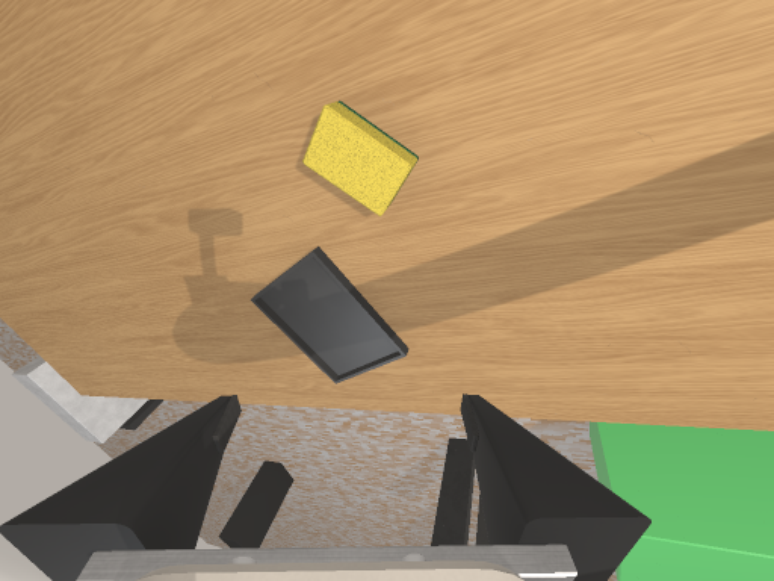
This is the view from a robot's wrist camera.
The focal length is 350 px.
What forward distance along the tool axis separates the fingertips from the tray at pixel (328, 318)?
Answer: 313 millimetres.
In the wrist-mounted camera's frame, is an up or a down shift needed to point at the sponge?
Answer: Up.
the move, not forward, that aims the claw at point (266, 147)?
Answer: 111 millimetres left, then 40 millimetres up.
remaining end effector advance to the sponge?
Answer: 245 millimetres.
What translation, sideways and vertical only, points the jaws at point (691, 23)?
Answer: 219 millimetres right, then 133 millimetres up.
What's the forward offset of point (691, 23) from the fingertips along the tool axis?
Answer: 199 millimetres.
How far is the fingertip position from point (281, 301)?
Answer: 397 millimetres.
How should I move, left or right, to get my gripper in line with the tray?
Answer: Left.
